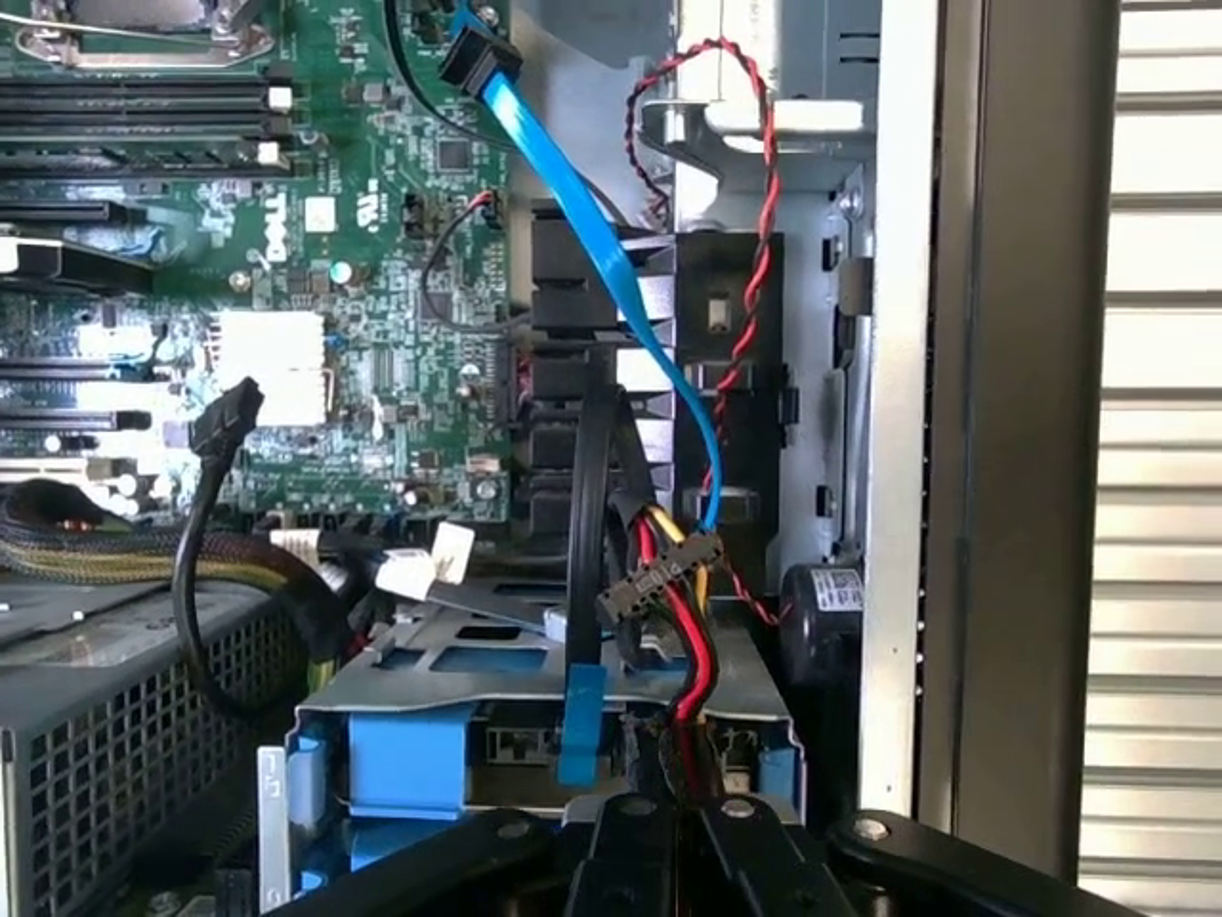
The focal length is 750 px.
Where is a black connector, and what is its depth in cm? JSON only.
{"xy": [482, 56], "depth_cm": 17.3}
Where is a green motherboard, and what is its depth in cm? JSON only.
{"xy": [281, 272], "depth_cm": 29.7}
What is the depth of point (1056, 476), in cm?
14.5
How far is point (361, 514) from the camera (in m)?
0.296
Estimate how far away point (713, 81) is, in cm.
20.7
